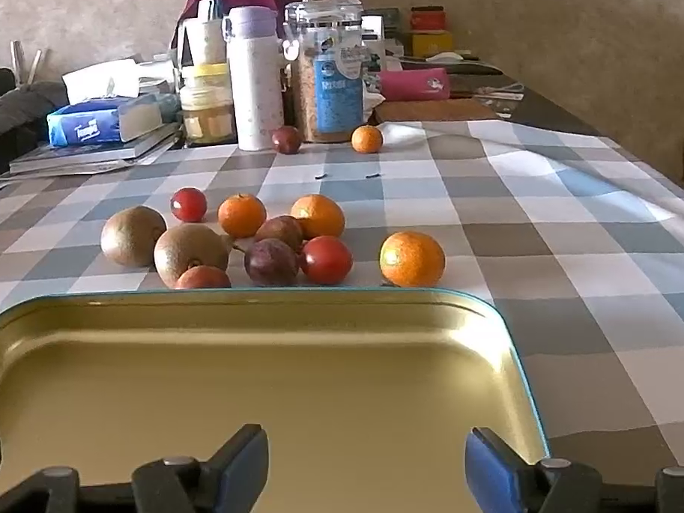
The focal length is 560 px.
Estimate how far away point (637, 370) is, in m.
0.301
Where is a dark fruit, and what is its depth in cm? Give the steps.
Location: (270, 263)
Edge pixels: (244, 262), (297, 262)
Span in pixels = 297 - 244 = 53 px
Physical span ≈ 3.7 cm
Depth = focal length · physical span / span in pixels = 560 · 3.7 / 53 = 39.1 cm
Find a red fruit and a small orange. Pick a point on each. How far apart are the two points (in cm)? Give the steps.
Red fruit: at (324, 257), depth ≈ 38.5 cm
Small orange: at (412, 257), depth ≈ 36.8 cm
Gap across the image ≈ 5.9 cm
Depth gap = 38.5 - 36.8 = 1.7 cm
Distance = √(gap across the image² + depth gap²) = √(5.9² + 1.7²) = 6.1 cm
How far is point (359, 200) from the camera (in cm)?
54.1
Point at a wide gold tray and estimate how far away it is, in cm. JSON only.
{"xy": [365, 389], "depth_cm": 29.6}
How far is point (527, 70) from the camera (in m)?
1.755
